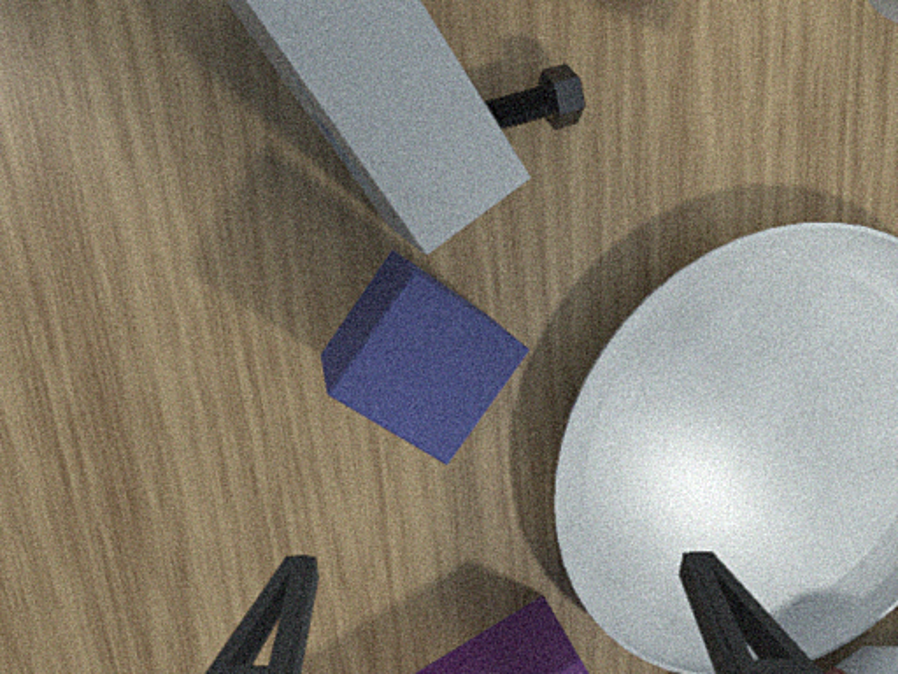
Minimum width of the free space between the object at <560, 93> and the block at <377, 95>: 7 mm
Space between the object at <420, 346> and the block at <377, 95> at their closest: 7 mm
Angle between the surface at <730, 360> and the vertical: 90 deg
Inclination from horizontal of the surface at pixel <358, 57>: 0 deg
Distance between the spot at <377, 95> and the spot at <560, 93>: 75 mm
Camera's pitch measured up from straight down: 19 deg
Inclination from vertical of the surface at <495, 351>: 90 deg
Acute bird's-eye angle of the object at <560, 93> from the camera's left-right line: 15 deg
